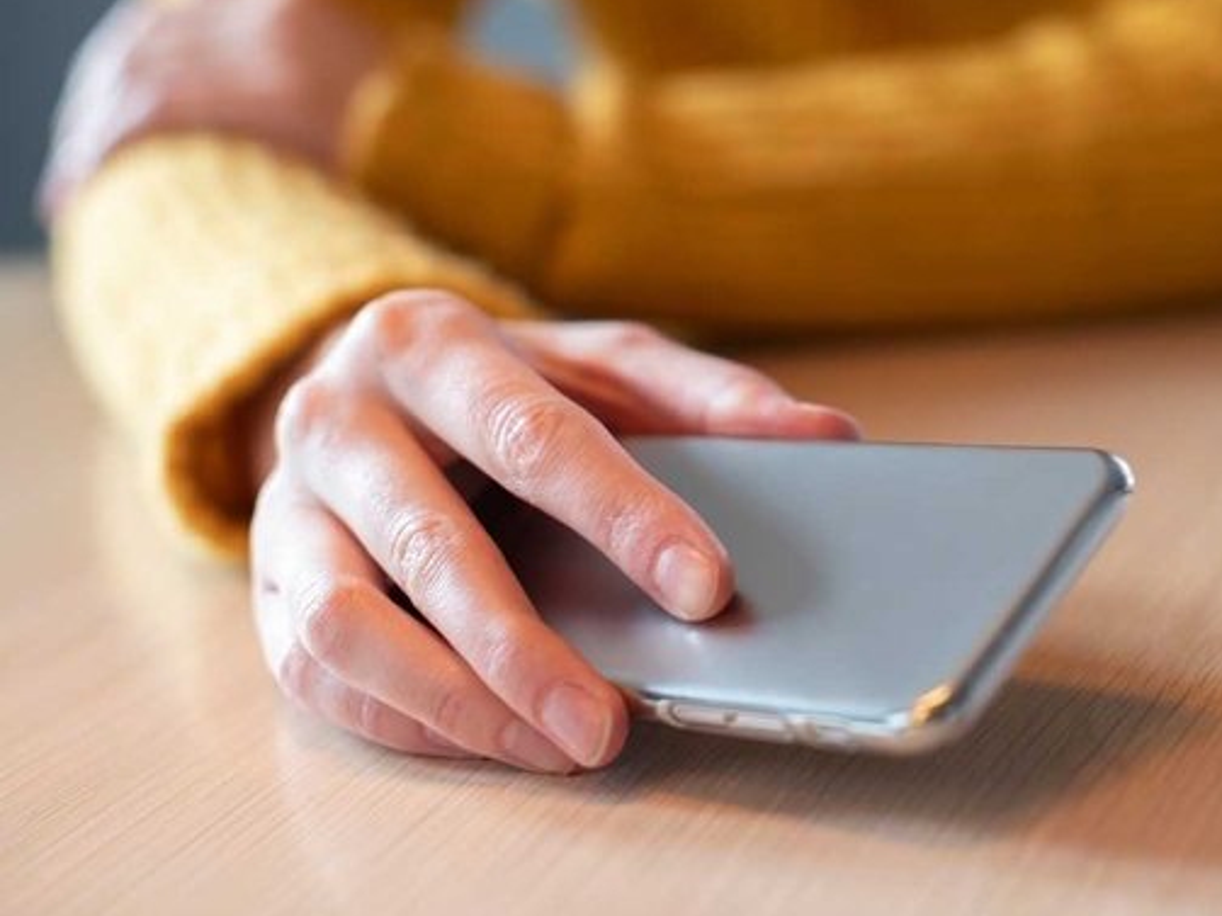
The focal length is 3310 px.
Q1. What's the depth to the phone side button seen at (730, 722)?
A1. Approx. 25.5 inches

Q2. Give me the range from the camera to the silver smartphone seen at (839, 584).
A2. Approx. 26.4 inches

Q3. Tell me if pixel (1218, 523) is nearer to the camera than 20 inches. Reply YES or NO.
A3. NO

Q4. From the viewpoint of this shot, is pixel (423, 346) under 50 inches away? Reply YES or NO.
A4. YES

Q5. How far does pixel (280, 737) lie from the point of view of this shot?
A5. Approx. 28.6 inches

